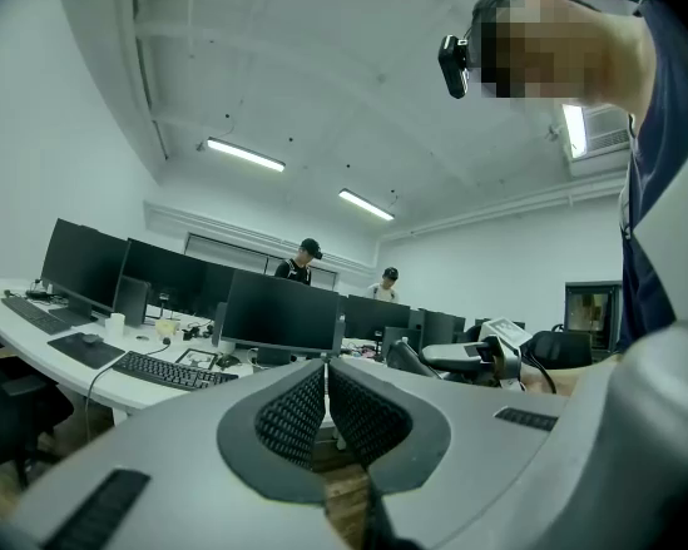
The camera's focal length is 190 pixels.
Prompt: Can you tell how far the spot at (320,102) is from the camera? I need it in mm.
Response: 1921 millimetres

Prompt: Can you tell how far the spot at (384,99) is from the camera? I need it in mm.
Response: 1772 millimetres

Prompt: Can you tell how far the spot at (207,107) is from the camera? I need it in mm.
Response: 1787 millimetres

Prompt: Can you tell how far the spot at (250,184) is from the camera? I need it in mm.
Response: 3403 millimetres

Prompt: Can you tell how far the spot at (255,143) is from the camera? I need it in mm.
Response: 2607 millimetres

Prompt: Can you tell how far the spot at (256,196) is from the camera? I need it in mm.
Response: 3478 millimetres

